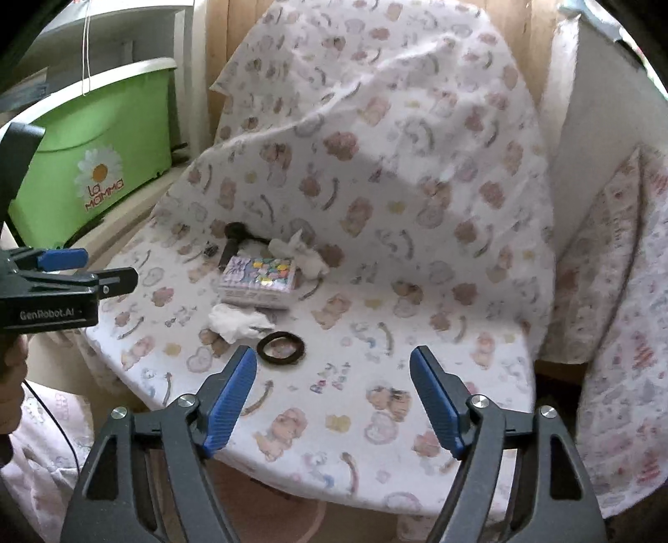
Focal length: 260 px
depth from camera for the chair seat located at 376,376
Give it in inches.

Depth: 8.3 inches.

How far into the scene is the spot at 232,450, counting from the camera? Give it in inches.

The camera is 6.1 inches from the spot at 232,450.

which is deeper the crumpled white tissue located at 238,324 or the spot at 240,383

The crumpled white tissue located at 238,324, I'd say.

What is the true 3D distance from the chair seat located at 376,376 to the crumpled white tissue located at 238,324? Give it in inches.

Best guess: 5.2 inches.

